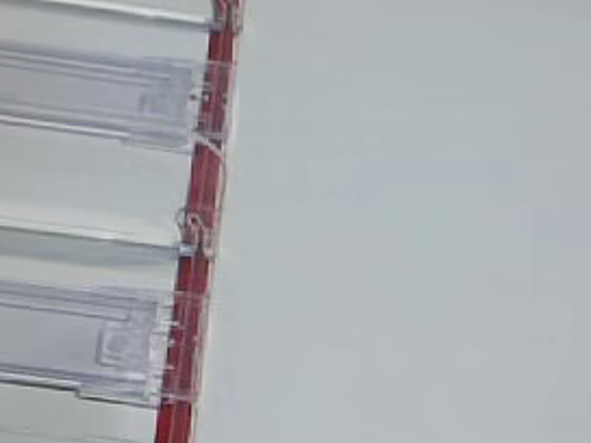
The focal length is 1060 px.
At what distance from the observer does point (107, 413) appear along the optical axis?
315 mm

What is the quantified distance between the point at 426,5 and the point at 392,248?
0.452ft

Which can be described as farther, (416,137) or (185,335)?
(416,137)

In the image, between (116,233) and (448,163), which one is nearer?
(116,233)

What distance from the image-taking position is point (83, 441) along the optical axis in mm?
307

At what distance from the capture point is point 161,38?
1.395 feet

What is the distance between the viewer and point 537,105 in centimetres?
43.5

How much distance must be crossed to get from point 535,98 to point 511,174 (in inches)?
1.79

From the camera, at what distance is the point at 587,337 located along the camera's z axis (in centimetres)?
36.3

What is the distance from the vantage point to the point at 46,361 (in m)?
0.323

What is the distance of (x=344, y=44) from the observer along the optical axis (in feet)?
1.445

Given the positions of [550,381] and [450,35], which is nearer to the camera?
[550,381]

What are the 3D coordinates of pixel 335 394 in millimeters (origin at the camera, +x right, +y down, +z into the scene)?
(13, 54, 332)

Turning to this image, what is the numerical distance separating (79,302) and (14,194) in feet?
0.167

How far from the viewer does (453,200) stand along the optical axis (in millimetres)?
394

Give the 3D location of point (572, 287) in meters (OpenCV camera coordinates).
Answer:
(0.097, 0.023, 0.376)

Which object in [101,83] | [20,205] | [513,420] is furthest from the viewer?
[101,83]

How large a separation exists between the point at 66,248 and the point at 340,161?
0.108 meters

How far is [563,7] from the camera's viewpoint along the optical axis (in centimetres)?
47.8

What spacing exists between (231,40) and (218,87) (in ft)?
0.094

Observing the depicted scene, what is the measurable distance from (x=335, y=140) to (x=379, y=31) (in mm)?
68

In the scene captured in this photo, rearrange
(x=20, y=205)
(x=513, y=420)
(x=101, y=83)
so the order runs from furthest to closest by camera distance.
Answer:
(x=101, y=83), (x=20, y=205), (x=513, y=420)

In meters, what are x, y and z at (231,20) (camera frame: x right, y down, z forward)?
(-0.026, -0.082, 0.438)
